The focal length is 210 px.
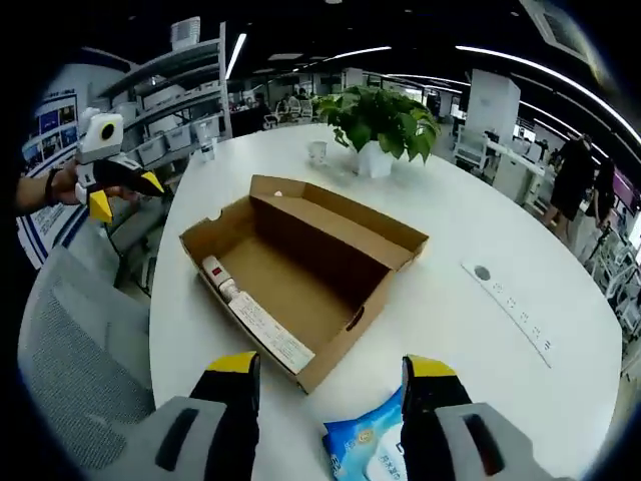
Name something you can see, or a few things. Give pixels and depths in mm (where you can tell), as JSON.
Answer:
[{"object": "long white power strip", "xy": [511, 301]}, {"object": "white paper strip", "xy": [270, 331], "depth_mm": 200}, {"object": "pack", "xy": [367, 446]}]

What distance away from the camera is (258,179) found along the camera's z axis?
36.6cm

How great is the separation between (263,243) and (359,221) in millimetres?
190

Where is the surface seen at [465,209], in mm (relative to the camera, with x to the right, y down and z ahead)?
(397, -140, 521)

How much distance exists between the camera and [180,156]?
148.9 centimetres

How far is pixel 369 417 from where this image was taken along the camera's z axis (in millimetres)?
155

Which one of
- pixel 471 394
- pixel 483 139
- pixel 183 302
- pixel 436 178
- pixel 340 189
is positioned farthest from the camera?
pixel 483 139

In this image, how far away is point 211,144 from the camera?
0.820m

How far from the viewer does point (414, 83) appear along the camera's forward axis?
3905mm

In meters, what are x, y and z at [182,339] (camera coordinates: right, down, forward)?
(-0.220, 0.122, 0.244)

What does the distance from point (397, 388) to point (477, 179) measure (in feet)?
3.084

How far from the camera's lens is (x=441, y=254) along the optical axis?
38.2 cm

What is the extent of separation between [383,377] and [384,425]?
75 mm

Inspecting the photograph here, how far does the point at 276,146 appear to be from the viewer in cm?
94.1

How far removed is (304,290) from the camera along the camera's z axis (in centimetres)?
31.6

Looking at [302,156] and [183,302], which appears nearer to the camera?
[183,302]

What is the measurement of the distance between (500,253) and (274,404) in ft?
1.769

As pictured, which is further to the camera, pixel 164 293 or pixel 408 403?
pixel 164 293
